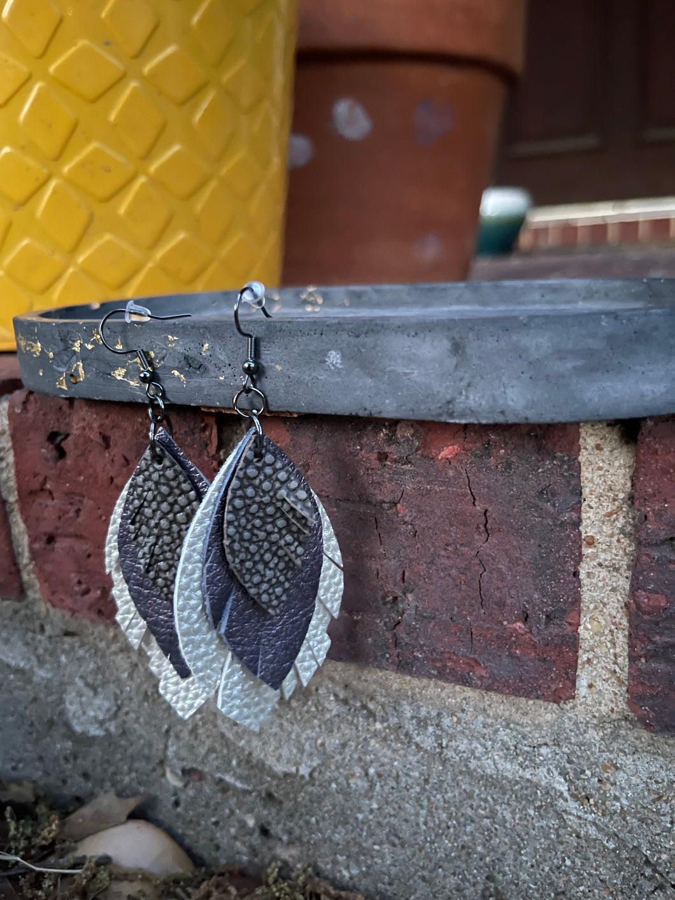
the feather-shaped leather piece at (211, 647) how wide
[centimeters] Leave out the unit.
2.8
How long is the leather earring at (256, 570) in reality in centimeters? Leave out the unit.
7.4
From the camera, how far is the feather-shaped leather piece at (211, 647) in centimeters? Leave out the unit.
19.8
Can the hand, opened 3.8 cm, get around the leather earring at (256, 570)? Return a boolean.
True
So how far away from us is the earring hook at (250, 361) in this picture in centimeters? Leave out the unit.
19.7
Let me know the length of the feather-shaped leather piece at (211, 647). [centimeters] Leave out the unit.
4.7
